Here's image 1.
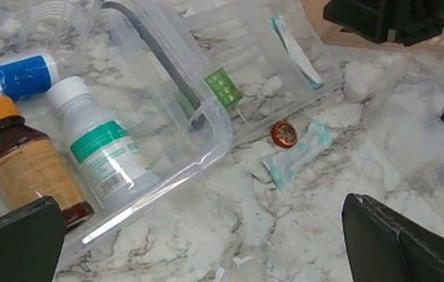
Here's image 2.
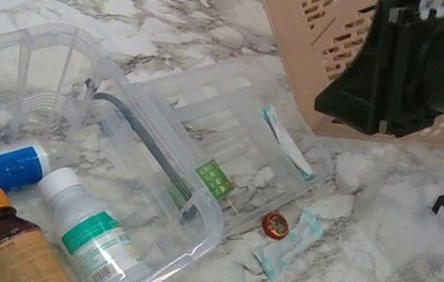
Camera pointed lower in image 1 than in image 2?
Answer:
yes
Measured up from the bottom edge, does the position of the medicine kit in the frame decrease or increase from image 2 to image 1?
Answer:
increase
